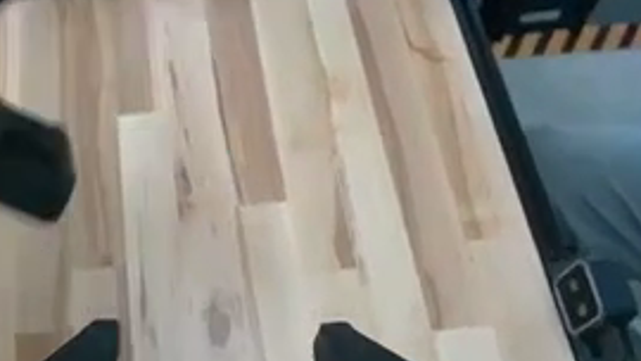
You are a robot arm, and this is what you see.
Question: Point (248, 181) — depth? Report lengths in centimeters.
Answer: 63.8 cm

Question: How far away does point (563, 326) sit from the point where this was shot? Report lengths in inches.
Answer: 23.7 in

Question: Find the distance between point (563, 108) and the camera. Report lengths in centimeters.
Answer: 192.4 cm

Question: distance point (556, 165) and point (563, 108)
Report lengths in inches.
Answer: 40.3 in

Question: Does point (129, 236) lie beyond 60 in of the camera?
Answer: no

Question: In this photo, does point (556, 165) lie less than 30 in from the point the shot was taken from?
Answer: no

